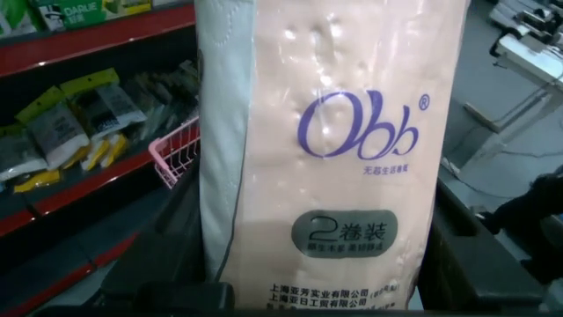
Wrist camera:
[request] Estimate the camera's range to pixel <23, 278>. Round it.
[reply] ~1.01 metres.
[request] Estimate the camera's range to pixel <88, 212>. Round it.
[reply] ~1.06 metres.
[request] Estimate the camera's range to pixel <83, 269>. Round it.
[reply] ~1.07 metres.
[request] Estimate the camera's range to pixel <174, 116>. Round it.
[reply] ~0.93 metres.
